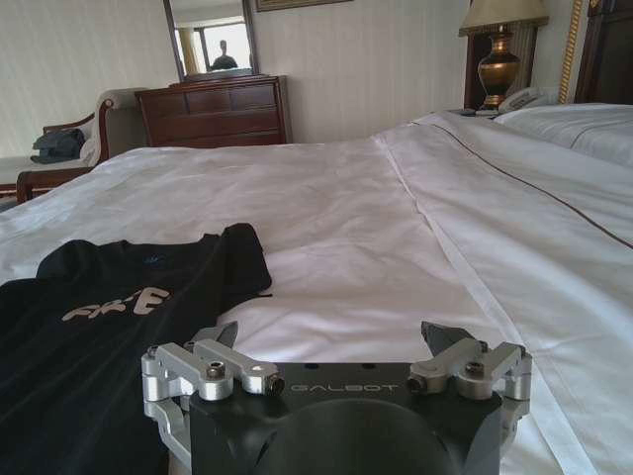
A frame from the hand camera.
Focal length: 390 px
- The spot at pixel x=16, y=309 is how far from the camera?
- Approximately 0.545 metres
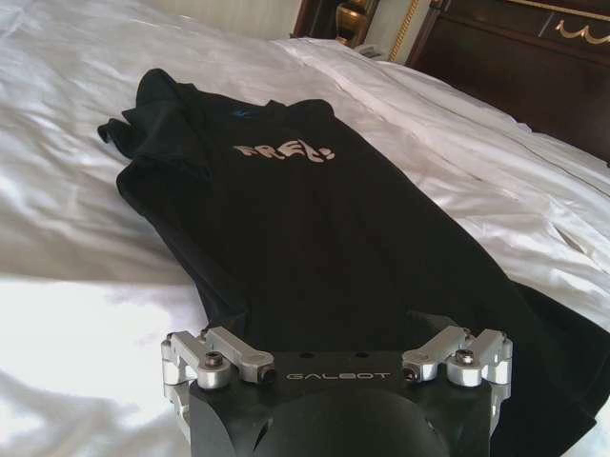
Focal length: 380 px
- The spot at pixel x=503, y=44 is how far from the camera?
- Approximately 1.752 metres
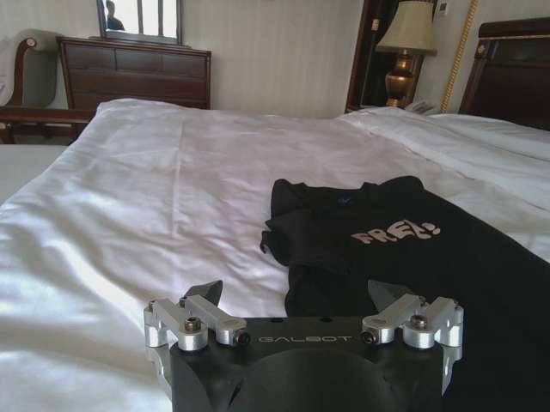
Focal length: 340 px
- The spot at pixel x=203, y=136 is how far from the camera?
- Approximately 1.070 metres
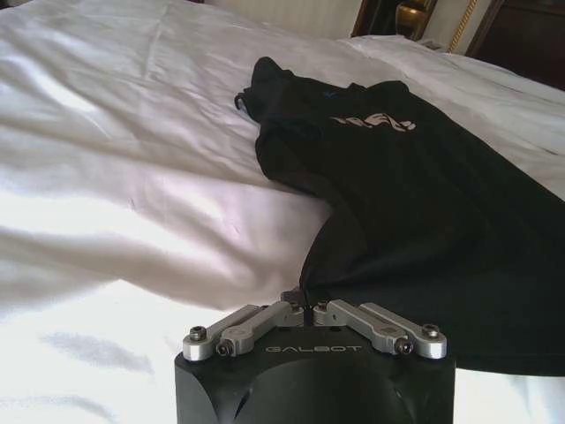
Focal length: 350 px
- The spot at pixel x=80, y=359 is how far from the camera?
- Approximately 0.177 metres
